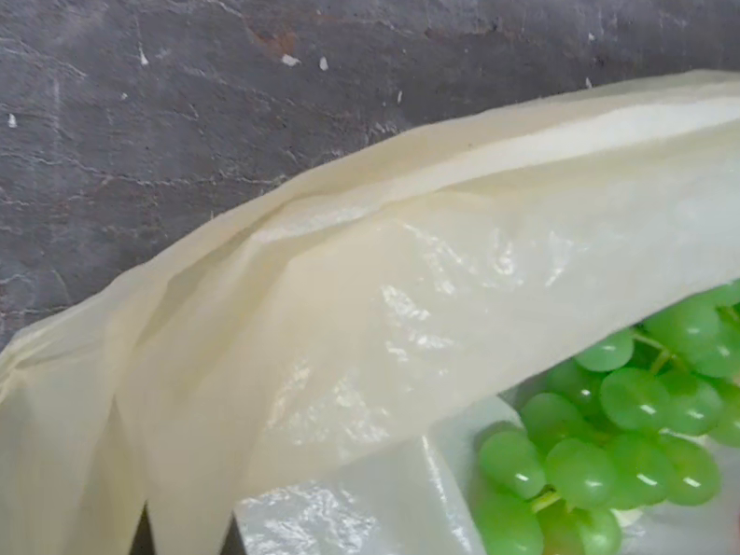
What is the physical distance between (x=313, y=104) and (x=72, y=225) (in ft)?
0.338

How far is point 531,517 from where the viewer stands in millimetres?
219

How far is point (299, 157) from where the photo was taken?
23.5 cm

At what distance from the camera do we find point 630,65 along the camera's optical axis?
321 millimetres

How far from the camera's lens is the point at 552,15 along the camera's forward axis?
1.013ft

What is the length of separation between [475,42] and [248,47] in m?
0.103

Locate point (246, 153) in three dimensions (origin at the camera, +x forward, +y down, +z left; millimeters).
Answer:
(226, -43, 45)

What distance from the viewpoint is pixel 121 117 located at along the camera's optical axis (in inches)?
8.16

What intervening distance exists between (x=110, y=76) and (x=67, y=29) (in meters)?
0.024

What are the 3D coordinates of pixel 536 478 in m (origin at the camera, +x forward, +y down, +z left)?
(0.219, 0.053, -0.045)

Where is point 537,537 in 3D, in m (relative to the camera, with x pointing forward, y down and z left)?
(0.218, 0.069, -0.044)

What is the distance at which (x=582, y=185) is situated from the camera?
10.8 centimetres

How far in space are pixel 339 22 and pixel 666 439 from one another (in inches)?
6.91

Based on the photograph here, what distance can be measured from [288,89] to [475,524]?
0.149 m

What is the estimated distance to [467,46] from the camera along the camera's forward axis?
0.283 metres

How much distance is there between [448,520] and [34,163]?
0.536 feet

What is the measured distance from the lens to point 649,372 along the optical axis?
236 mm

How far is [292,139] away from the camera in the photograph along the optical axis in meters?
0.236
